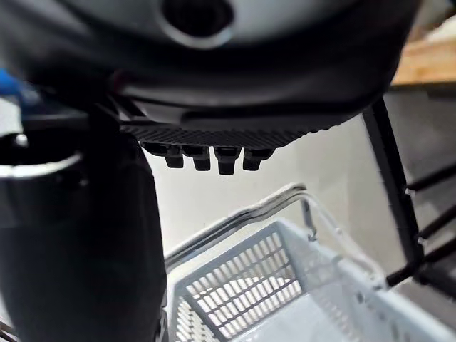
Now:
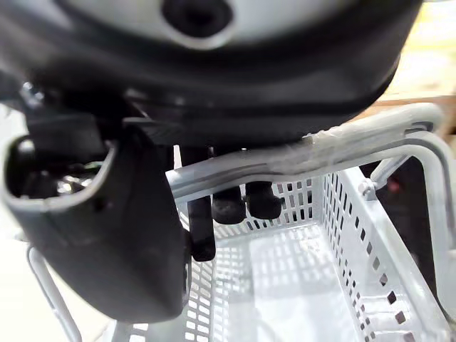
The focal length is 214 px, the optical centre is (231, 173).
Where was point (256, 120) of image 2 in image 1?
on the gripper
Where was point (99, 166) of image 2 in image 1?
moved
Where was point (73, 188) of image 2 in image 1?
moved
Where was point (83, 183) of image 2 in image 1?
moved
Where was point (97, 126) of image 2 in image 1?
on the gripper
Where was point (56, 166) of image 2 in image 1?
moved
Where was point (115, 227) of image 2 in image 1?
on the gripper
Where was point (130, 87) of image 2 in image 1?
on the gripper
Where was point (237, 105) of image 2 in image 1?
on the gripper
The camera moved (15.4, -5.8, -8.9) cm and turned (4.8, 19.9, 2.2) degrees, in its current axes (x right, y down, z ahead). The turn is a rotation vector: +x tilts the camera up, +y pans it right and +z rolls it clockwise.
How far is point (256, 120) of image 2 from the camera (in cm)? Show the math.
In image 1: it moves with the camera, so can't triangulate
Depth by eye ≈ 6.2 cm
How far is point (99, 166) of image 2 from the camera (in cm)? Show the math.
In image 1: it moved, so can't triangulate
Depth by eye ≈ 5.1 cm
